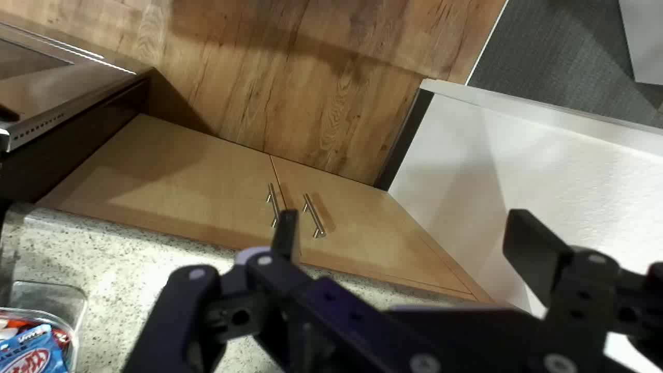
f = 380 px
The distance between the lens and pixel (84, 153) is 68 cm.
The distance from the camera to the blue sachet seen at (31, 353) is 44 cm.
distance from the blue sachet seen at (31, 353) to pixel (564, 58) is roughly 173 cm
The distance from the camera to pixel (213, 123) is 125 cm.
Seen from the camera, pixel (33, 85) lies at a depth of 56 cm.
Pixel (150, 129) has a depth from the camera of 101 cm.
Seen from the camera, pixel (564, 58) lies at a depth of 145 cm.
